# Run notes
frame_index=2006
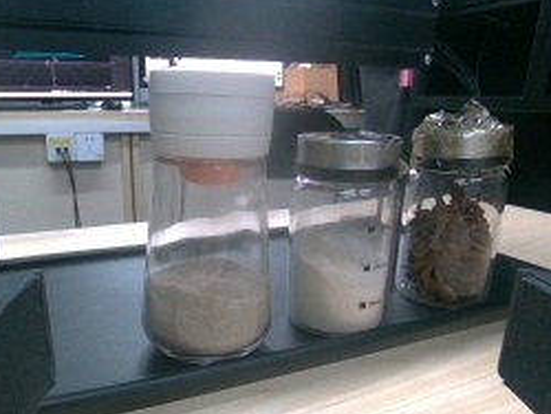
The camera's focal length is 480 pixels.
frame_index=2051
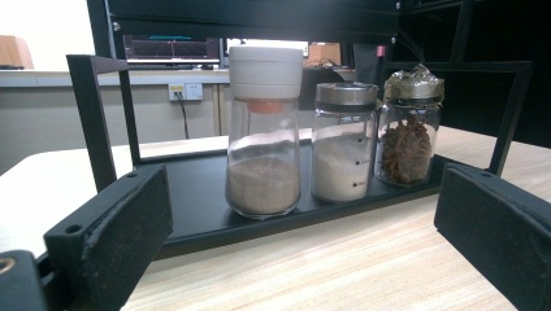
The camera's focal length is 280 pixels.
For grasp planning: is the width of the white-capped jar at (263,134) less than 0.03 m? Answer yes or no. no
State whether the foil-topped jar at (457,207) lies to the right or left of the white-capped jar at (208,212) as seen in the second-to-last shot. right
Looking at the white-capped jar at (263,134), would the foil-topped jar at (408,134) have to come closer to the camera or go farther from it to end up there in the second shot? closer
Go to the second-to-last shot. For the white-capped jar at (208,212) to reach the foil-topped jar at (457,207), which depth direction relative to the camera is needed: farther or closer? farther
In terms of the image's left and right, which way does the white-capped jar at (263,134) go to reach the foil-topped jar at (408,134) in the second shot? right
